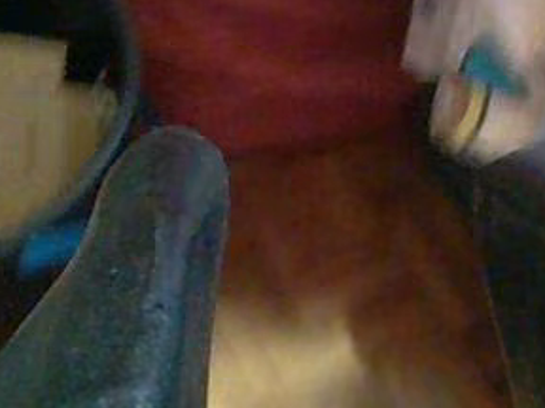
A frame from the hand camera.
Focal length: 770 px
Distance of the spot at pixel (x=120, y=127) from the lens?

510 mm

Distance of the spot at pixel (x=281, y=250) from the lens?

784 mm

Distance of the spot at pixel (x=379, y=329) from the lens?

754 mm

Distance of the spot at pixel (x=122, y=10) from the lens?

542 mm

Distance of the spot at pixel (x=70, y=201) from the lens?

473 mm

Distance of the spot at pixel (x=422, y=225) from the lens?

804 mm

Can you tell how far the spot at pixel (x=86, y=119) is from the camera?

580 mm

